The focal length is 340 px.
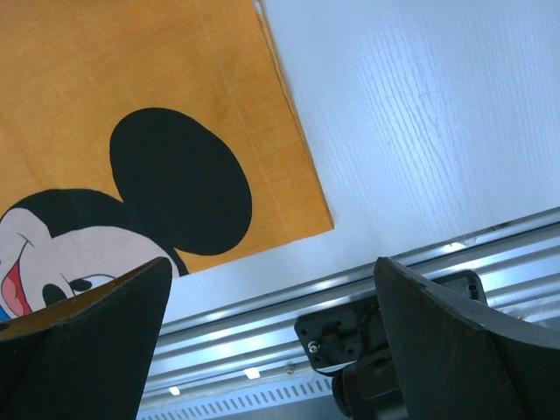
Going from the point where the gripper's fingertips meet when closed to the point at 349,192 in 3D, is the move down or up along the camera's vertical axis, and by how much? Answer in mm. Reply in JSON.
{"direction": "up", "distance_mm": 40}

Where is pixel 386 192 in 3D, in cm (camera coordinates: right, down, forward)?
(10.2, -1.9, 32.8)

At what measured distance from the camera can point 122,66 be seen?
1.029 feet

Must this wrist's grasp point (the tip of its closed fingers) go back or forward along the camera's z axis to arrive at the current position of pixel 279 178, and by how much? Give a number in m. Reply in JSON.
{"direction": "forward", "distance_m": 0.184}

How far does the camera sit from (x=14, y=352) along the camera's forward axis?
6.0 centimetres

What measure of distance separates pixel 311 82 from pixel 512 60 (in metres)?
0.163

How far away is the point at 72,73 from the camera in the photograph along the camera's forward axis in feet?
1.053

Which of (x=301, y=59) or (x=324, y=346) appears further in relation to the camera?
(x=324, y=346)

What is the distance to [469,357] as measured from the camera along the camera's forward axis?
0.252 ft

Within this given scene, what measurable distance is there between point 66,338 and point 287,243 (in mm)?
290

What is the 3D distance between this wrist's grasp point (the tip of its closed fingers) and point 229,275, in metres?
0.244

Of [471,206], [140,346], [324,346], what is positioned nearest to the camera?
[140,346]

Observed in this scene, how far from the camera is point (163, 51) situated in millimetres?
305

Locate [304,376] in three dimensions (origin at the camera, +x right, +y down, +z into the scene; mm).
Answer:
(29, 199, 414)

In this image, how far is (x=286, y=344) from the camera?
0.406 metres

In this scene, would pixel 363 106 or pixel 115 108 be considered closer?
pixel 363 106

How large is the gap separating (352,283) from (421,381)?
272mm

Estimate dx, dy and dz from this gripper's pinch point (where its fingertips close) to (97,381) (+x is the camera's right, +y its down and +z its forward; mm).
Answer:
(-44, 24, -61)

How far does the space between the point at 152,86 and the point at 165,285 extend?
0.785ft

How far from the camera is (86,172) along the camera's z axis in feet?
1.169

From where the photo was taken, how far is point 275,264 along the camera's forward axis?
0.371 m

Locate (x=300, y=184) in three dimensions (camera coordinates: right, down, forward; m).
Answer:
(0.020, -0.028, 0.332)

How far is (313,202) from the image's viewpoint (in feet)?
1.103

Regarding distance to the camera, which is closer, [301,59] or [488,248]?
[301,59]

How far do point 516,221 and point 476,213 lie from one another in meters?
0.040

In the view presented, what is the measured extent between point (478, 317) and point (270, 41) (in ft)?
0.908

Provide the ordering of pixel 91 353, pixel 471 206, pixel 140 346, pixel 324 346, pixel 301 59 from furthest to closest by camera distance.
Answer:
pixel 324 346
pixel 471 206
pixel 301 59
pixel 140 346
pixel 91 353
